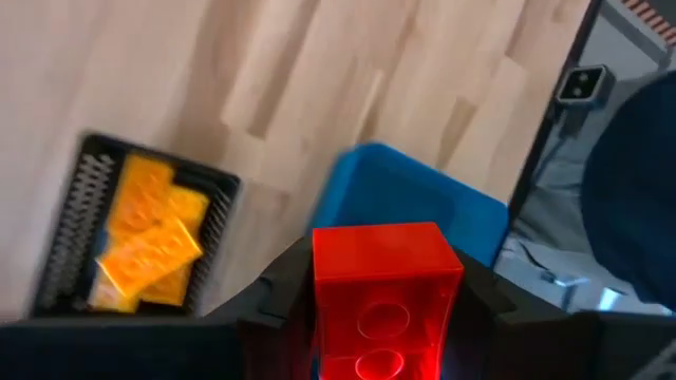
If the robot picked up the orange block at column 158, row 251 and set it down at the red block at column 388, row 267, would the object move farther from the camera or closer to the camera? closer
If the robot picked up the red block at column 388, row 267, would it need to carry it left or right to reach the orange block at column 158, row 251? left
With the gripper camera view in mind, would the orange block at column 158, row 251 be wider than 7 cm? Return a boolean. false
